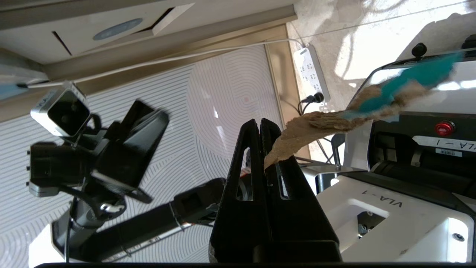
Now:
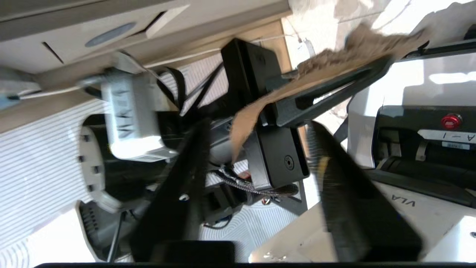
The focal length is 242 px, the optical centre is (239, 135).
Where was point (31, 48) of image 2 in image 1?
[42, 37]
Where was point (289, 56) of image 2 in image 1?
[292, 61]
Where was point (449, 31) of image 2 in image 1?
[449, 41]
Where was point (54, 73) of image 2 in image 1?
[63, 65]
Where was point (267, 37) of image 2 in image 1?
[271, 40]
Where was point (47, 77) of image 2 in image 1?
[55, 68]
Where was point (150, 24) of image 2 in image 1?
[157, 21]
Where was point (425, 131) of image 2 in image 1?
[419, 138]
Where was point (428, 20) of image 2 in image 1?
[428, 30]
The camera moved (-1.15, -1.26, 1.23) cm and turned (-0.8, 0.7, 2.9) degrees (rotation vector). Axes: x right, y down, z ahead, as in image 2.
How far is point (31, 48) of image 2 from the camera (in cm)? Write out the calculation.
Same point in image 1: (42, 37)
Lens distortion: small
Corrected for the turn = (42, 37) rotated by (0.8, -0.7, -2.9) degrees = (31, 42)
Parallax in y = 42 - 48 = -6 px, too small to triangulate
Estimated depth ≈ 31.1 cm
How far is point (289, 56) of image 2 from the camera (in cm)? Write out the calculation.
Same point in image 1: (292, 61)
Lens distortion: small
Corrected for the turn = (292, 61) rotated by (0.8, -0.7, -2.9) degrees = (285, 55)
Parallax in x = 285 - 289 = -4 px, too small to triangulate
Estimated depth ≈ 103.4 cm
